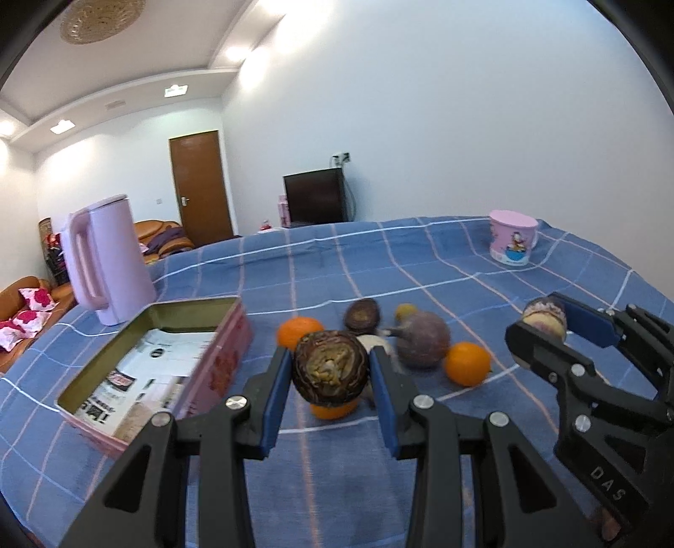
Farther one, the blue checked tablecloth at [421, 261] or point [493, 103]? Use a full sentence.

In this photo, of the blue checked tablecloth at [421, 261] and point [493, 103], the more distant one is point [493, 103].

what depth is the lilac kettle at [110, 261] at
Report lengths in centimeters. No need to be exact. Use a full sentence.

Seen from the camera, the lilac kettle at [110, 261] lies at a depth of 31 cm.

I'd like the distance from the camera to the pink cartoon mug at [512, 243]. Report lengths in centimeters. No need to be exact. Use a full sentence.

The pink cartoon mug at [512, 243] sits 37 cm from the camera.

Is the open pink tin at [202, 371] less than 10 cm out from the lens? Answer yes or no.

No

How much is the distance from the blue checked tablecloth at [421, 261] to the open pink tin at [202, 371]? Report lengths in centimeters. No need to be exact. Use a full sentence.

The actual distance between the blue checked tablecloth at [421, 261] and the open pink tin at [202, 371] is close to 39 cm.

